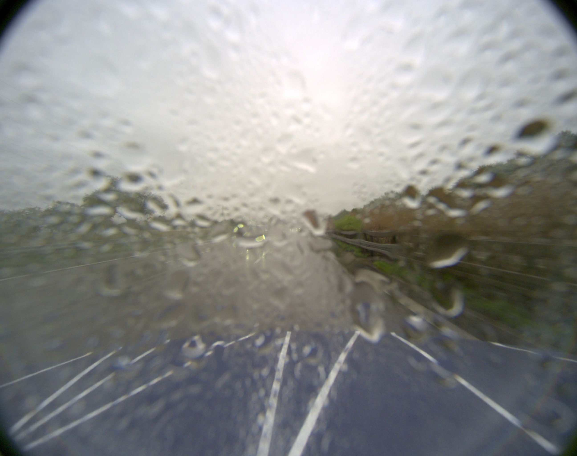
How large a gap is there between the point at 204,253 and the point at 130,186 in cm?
4642

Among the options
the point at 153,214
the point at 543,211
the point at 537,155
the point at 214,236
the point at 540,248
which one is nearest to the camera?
the point at 543,211

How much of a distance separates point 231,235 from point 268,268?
130 feet

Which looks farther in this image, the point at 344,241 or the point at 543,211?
the point at 344,241

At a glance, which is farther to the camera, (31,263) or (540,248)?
(31,263)

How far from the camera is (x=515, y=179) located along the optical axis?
87.9ft

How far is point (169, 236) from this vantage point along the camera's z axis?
90.9 ft

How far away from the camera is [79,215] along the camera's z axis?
2785cm

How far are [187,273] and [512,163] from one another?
135ft

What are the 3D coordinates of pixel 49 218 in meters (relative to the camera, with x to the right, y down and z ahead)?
(-32.18, -1.55, 27.20)

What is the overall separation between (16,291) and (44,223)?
113 feet

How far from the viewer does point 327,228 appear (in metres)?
23.5

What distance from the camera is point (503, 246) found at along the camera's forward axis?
512cm

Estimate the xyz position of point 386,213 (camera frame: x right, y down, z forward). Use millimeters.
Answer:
(4243, -734, 8879)

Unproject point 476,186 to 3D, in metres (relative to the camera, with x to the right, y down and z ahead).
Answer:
(30.53, -7.17, 33.11)

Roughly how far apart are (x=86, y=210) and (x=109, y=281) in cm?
3228

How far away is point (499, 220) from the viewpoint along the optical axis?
15.2 feet

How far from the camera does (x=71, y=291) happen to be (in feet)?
19.0

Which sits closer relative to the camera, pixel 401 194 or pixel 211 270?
pixel 211 270

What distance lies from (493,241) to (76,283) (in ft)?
41.0

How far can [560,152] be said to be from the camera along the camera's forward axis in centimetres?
2373

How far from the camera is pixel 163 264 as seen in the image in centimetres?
1005

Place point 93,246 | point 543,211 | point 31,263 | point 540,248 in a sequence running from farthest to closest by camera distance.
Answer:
point 93,246 > point 31,263 > point 540,248 > point 543,211
